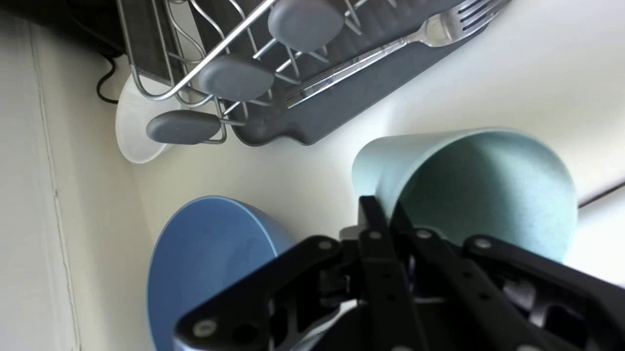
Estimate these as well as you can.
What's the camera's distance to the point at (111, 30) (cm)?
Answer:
52.1 centimeters.
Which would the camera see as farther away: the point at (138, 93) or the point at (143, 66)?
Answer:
The point at (138, 93).
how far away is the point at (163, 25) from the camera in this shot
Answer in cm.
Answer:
36.9 centimeters.
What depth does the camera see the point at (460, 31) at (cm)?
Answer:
26.0 centimeters.
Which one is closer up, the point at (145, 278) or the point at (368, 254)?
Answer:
The point at (368, 254).
